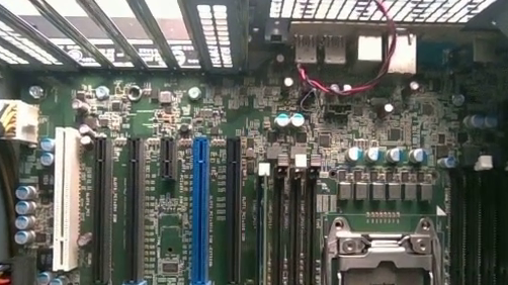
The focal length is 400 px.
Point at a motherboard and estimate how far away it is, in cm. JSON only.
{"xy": [195, 208], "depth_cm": 24.6}
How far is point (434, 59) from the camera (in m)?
0.258
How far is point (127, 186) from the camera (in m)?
0.249
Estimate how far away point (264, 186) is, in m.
0.230
